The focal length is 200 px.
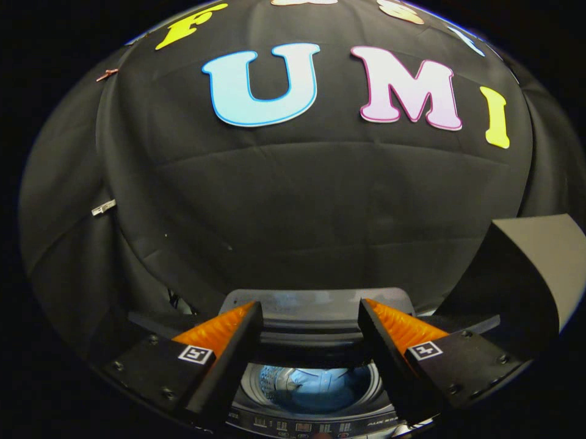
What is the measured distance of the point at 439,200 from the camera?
1.800 feet

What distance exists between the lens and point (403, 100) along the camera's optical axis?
0.397 meters

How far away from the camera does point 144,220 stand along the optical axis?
0.650 metres

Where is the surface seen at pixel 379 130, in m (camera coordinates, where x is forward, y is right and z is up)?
(0.463, 0.240, 0.295)

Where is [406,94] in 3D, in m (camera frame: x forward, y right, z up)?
(0.383, 0.320, 0.428)

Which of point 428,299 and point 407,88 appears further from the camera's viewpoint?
point 428,299

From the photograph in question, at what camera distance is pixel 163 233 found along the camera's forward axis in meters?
0.717

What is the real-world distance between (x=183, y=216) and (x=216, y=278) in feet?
1.212

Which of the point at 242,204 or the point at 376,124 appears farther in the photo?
the point at 242,204

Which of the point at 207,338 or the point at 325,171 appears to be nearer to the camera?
the point at 207,338

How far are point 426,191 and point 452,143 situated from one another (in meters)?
0.225

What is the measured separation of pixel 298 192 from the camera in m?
0.588

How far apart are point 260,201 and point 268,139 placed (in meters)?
0.222

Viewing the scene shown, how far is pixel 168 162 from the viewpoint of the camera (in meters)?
0.557

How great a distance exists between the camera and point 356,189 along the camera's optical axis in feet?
1.855

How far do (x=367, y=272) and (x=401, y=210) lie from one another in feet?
1.083

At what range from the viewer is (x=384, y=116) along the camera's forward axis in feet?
1.439
